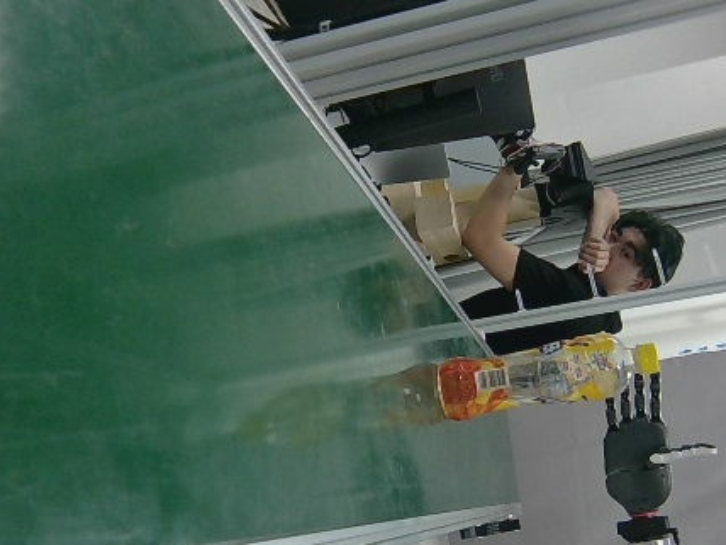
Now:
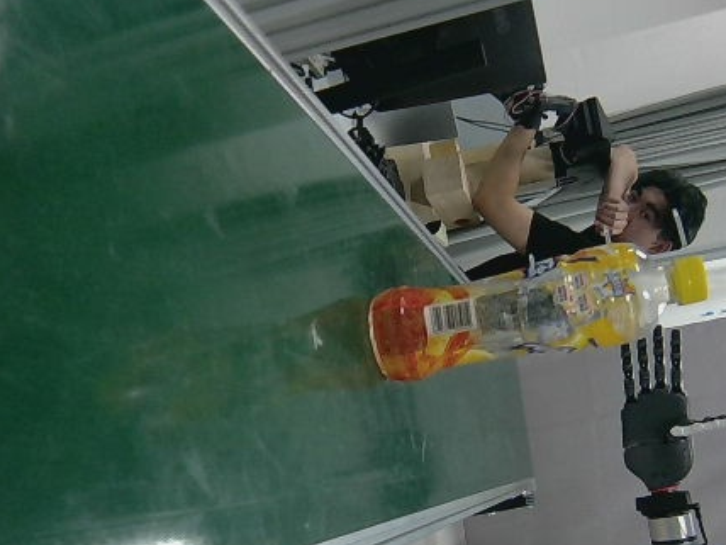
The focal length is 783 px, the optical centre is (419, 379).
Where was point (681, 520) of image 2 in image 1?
[660, 544]
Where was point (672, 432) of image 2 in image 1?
[652, 459]
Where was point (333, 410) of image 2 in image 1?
[359, 415]
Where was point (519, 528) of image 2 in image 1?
out of view
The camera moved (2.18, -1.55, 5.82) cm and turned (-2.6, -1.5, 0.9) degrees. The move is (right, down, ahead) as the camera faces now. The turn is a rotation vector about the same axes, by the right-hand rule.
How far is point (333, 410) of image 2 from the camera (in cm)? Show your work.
Same point in image 1: (359, 415)
Lens distortion: small
With the camera's turn undone = (359, 415) rotated by (2.6, 1.5, -0.9) degrees = (380, 380)
Parallax in x = 380 - 333 = 47 px
Pixels from centre = 380 - 419 = -39 px
Depth = (focal length * move right - pixels from centre * move ahead) / parallax = (783 * 2.18 - (-39) * 5.82) / 47 = (1706.94 - (-226.98)) / 47 = 1933.92 / 47 = 41.1 cm
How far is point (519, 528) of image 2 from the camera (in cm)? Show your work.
Same point in image 1: out of view, so can't triangulate
Depth ≈ 167.3 cm
